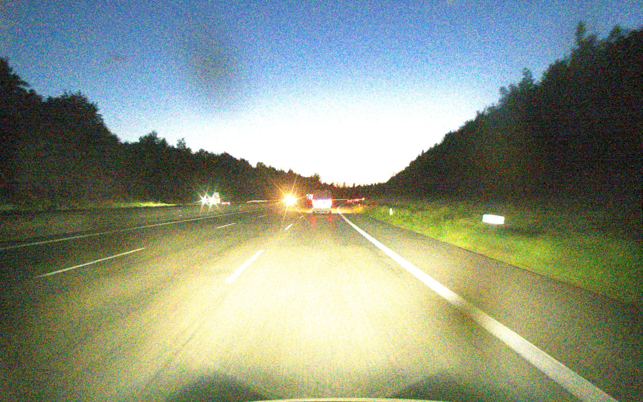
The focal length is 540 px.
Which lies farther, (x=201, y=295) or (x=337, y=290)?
(x=337, y=290)

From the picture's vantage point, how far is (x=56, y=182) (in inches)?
2549

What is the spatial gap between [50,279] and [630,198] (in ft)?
53.2

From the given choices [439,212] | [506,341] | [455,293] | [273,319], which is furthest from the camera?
[439,212]

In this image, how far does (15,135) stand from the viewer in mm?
54129

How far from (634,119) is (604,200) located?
8.56 m

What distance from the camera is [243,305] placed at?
26.2ft

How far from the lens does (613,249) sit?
11.1 m

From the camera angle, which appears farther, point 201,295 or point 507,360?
point 201,295

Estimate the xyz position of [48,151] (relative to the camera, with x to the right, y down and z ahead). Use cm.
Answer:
(-3166, -498, 6141)

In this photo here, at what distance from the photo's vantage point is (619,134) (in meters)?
23.0

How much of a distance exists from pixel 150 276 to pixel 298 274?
2965 millimetres

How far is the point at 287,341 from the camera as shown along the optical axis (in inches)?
238

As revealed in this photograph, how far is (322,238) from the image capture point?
21983 mm

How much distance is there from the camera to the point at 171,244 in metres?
18.2

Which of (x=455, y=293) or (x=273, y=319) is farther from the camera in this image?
(x=455, y=293)

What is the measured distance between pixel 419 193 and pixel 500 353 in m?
59.9

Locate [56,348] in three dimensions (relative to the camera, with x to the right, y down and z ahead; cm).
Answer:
(-280, 149, 560)

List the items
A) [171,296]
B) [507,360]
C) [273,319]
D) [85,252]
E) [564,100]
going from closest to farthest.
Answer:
[507,360] → [273,319] → [171,296] → [85,252] → [564,100]

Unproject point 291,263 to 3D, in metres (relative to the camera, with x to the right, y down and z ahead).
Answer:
(-0.89, 1.56, 13.55)

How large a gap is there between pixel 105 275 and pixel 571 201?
1716cm

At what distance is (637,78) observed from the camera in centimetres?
2820

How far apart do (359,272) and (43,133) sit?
58.6m
